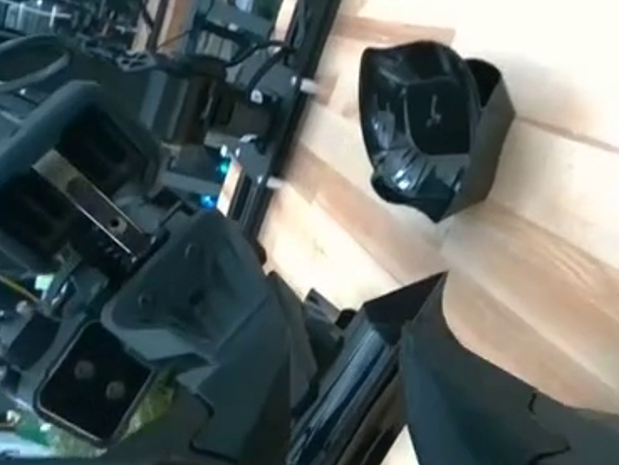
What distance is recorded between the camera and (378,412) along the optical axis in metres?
0.157

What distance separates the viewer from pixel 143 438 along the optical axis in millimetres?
60

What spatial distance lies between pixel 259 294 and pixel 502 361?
0.150 m

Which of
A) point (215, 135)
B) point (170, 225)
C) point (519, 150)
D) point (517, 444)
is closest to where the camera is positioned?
point (517, 444)

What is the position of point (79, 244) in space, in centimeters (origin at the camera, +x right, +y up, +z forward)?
(-8.5, -0.4, 19.9)

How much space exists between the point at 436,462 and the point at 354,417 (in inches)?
2.89

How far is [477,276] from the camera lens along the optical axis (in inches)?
12.12

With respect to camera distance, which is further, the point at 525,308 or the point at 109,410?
the point at 525,308

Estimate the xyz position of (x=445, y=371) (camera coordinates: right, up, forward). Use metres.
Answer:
(0.021, -0.021, 0.082)

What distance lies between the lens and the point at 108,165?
198 millimetres

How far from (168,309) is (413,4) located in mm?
334

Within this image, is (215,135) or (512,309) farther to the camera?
(215,135)

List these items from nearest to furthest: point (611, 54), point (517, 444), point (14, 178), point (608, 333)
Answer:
1. point (517, 444)
2. point (14, 178)
3. point (608, 333)
4. point (611, 54)

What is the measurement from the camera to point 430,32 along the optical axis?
40.1cm

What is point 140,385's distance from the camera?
0.223m

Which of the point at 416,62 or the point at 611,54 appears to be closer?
the point at 611,54

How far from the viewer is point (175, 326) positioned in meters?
0.199

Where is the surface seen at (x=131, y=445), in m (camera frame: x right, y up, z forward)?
(-0.020, -0.024, 0.059)

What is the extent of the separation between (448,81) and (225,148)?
35.2 cm

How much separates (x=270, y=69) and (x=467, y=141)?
13.70 inches

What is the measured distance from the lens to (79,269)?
0.668ft

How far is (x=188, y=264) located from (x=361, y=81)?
7.28 inches

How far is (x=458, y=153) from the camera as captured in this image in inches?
11.75
